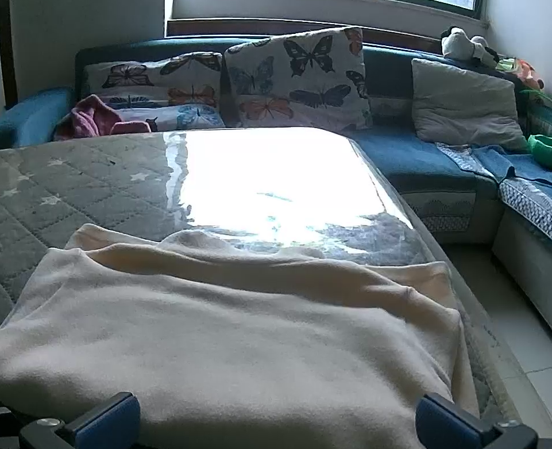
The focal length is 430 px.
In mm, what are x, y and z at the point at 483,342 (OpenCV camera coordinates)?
(130, 70, 235)

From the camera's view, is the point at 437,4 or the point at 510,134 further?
the point at 437,4

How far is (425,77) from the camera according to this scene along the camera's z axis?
5.919ft

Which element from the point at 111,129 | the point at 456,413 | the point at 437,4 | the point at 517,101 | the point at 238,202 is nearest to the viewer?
the point at 456,413

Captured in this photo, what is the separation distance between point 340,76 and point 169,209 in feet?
5.049

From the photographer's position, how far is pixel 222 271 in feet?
0.826

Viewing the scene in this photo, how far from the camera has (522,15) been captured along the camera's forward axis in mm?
2013

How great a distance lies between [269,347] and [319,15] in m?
2.498

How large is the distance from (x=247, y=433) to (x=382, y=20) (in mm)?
2667

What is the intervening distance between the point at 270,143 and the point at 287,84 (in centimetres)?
126.6

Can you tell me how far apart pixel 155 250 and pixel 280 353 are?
0.371ft

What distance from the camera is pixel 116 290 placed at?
23.3 centimetres

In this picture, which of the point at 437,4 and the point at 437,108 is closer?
the point at 437,108

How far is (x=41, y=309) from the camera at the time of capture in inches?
8.17

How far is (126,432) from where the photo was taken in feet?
0.343

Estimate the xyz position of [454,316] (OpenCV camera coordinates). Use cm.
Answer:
(10.0, 4.9, 21.9)

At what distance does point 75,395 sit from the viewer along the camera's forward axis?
158 mm

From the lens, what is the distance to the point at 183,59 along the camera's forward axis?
1.639m

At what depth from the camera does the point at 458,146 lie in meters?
1.697

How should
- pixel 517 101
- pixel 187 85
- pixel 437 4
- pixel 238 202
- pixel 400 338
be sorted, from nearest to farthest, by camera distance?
pixel 400 338
pixel 238 202
pixel 187 85
pixel 517 101
pixel 437 4

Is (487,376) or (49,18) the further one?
(49,18)

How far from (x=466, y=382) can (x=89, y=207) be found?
0.339 meters

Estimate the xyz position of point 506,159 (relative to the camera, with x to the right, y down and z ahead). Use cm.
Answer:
(94.2, -30.0, 155.9)
